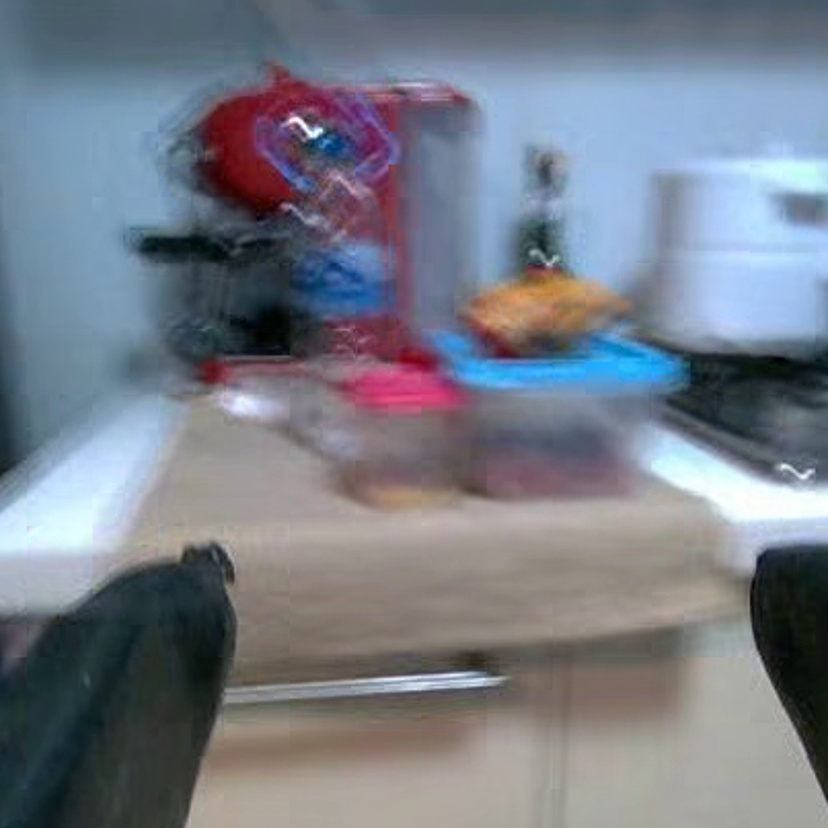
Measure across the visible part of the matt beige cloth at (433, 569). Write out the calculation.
Physical span: about 32.2 cm
Endpoints: (141, 519), (708, 617)
Span in the image = sqrt((708 - 141)^2 + (617 - 519)^2) = 575 px
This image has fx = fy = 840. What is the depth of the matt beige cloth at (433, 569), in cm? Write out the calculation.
Depth = focal length * physical span / span in the image = 840 * 32.2 / 575 = 47.0 cm
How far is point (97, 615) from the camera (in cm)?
7.7
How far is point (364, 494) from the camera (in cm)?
48.7
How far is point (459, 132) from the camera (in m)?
0.746
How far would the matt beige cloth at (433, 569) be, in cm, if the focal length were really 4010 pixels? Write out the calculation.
Depth = focal length * physical span / span in the image = 4010 * 32.2 / 575 = 224.6 cm
